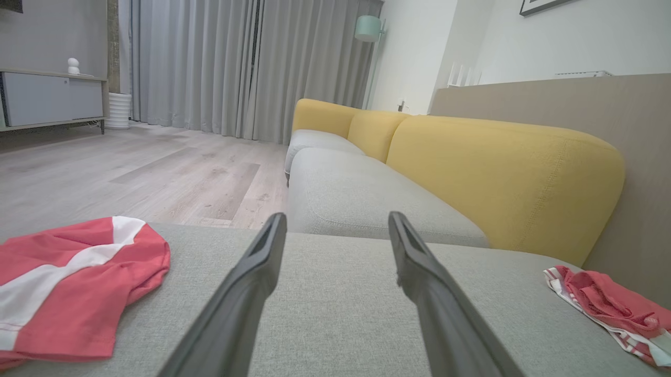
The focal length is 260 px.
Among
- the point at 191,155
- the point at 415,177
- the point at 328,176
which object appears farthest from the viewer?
the point at 191,155

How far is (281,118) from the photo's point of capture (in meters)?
3.504

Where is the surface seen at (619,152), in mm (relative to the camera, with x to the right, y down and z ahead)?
(810, -139, 691)

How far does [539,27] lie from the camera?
4.426 feet

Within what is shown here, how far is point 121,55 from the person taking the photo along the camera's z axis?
279.0 centimetres

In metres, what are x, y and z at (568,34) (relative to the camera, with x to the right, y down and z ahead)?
(1.143, -0.818, 1.188)

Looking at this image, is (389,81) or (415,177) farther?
(389,81)

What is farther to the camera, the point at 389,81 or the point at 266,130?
the point at 266,130

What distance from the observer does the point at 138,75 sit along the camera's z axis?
3008 millimetres

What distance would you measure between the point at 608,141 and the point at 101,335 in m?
1.249

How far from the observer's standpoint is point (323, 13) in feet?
10.388

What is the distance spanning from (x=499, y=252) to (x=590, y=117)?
0.712 meters

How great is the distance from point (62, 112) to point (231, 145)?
1.386 metres

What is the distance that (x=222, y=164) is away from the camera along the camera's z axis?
82.61 inches

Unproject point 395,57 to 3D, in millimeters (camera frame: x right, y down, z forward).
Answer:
(611, -1468, 2601)

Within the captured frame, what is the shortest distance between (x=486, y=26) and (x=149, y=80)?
11.814 feet

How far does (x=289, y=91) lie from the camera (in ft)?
11.177

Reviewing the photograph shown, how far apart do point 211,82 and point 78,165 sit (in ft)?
7.033

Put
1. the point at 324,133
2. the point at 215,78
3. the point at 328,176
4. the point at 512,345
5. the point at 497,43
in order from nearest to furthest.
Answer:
the point at 512,345
the point at 328,176
the point at 497,43
the point at 324,133
the point at 215,78

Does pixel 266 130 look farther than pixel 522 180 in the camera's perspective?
Yes

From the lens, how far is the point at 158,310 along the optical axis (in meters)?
0.235

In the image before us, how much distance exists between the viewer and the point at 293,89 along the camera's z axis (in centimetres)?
340.9

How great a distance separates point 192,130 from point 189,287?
3663 mm
